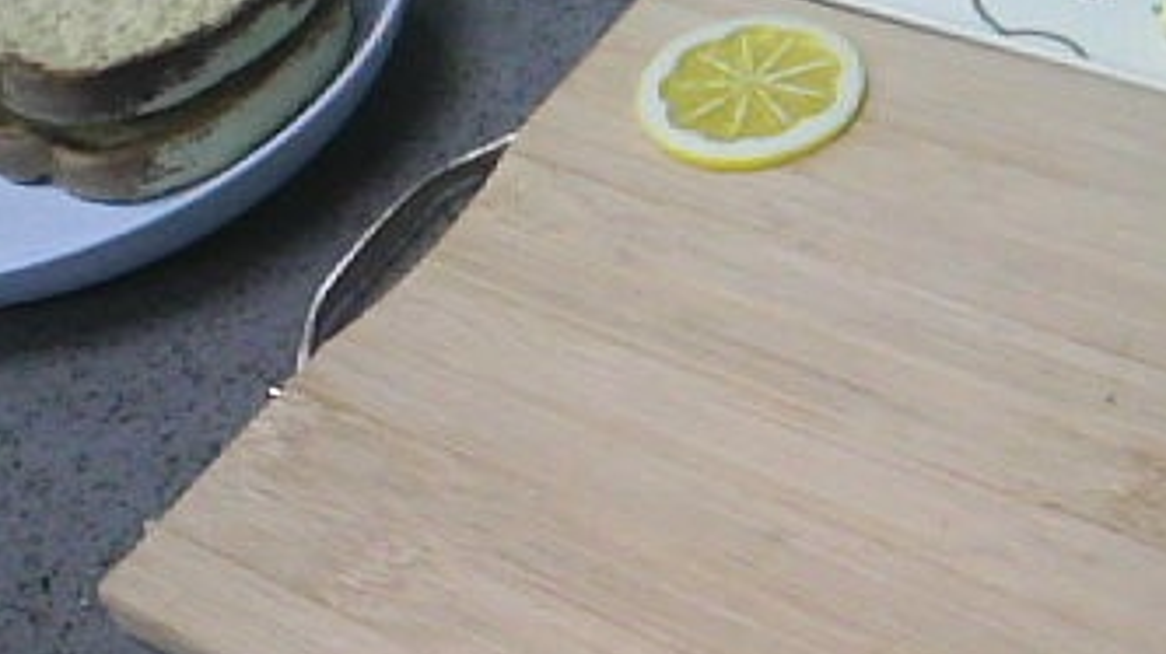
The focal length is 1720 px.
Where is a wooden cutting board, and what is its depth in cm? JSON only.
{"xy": [726, 529], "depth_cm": 35.8}
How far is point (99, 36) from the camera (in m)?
0.436
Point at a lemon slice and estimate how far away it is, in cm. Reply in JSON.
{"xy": [751, 92], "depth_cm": 43.8}
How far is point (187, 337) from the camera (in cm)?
44.1
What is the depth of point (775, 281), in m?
0.401
